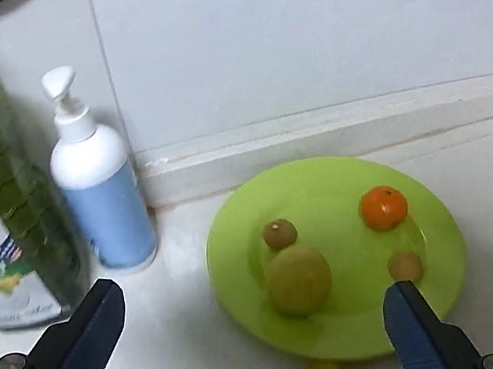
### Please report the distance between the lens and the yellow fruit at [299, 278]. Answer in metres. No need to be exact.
I'd say 0.27 metres.

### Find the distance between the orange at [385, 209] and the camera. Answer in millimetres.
Somewhere near 327 millimetres.

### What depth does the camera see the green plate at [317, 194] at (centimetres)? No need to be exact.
I'd estimate 38 centimetres.

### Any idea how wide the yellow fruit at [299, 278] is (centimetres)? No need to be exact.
About 5 centimetres, judging by the image.

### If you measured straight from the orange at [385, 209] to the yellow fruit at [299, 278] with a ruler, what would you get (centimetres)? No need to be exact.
Close to 11 centimetres.

